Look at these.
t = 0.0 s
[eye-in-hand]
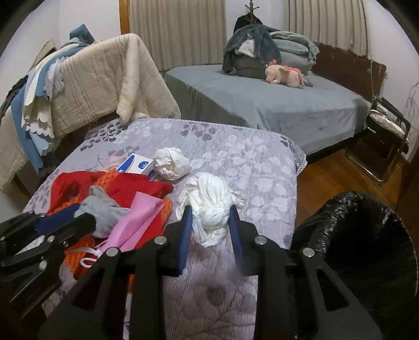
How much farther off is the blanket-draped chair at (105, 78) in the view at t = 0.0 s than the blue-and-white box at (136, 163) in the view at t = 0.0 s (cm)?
13.6
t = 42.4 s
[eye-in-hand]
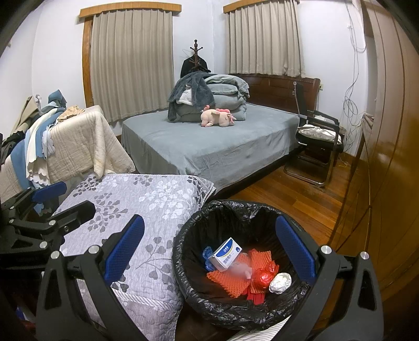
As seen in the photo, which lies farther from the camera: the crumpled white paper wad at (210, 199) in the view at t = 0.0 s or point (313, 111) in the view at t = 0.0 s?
point (313, 111) in the view at t = 0.0 s
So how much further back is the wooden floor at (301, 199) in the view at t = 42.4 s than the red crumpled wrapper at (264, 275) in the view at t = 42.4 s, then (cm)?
86.2
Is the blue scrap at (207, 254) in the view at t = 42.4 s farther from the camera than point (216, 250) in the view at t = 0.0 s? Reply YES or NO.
YES
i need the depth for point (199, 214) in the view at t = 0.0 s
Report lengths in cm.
11.2
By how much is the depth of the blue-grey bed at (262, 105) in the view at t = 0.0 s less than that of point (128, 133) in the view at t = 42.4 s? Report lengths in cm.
113.1
